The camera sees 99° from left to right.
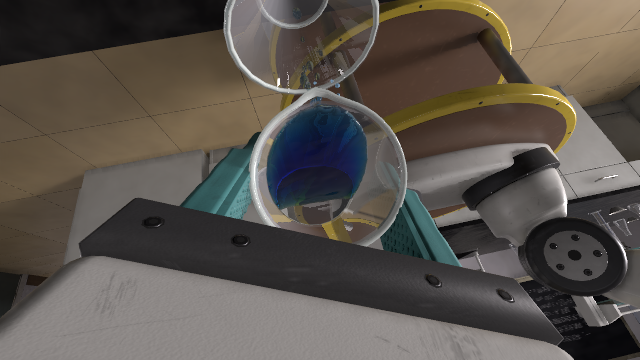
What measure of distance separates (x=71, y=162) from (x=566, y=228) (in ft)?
7.26

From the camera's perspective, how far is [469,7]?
0.50m

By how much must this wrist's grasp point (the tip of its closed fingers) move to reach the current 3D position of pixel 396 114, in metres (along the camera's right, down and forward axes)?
(0.107, -0.082, 0.205)

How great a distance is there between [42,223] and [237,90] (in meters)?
2.08

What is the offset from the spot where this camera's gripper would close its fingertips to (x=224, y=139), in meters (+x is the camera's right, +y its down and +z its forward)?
(-0.595, -0.241, 1.536)

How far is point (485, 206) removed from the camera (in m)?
0.51

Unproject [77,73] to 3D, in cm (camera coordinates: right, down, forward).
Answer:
(-101.8, -44.7, 116.3)

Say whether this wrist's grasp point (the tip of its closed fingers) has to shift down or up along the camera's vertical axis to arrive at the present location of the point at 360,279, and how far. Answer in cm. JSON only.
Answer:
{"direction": "down", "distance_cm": 3.5}

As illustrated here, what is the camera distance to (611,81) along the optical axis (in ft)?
6.57

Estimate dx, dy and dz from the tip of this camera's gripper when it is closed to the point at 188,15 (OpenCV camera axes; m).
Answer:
(-0.133, -0.154, 0.092)

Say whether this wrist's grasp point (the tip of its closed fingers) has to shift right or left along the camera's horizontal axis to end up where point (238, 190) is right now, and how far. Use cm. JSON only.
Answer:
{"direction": "left", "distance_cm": 3.3}

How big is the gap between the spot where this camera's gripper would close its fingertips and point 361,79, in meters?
0.47

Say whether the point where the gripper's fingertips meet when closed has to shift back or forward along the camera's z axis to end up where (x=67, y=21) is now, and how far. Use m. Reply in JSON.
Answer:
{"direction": "forward", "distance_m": 0.076}

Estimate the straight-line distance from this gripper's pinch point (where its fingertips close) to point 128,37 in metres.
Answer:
0.26

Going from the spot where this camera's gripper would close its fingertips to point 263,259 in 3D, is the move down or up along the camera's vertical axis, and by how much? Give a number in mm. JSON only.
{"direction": "down", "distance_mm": 29}

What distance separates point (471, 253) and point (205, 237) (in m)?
2.95

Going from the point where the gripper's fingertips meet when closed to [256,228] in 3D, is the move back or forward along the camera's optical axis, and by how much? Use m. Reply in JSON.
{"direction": "back", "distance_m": 0.112}

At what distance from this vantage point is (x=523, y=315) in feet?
0.23

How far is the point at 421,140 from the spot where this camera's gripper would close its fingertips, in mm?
295

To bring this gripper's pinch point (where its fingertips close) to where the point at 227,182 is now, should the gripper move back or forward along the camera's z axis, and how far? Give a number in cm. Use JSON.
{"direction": "back", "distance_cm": 7.6}
